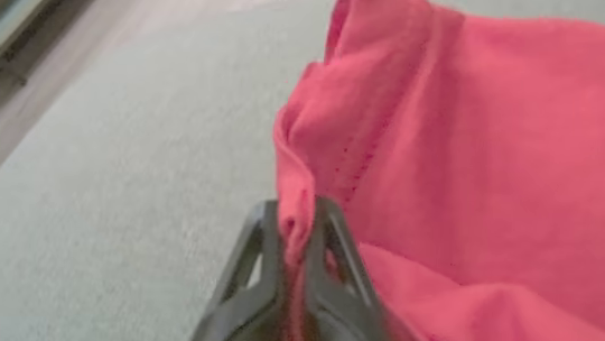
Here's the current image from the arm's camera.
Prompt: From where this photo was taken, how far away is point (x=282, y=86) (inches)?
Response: It's about 12.5 inches away.

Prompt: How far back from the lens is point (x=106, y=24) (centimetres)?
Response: 183.2 centimetres.

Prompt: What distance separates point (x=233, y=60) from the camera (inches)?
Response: About 14.9 inches from the camera.

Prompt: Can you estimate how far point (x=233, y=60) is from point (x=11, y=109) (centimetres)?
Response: I'd say 170.8 centimetres.

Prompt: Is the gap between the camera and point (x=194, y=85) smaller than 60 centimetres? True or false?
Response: True.

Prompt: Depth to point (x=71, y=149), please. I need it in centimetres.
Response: Depth: 43.6 centimetres.

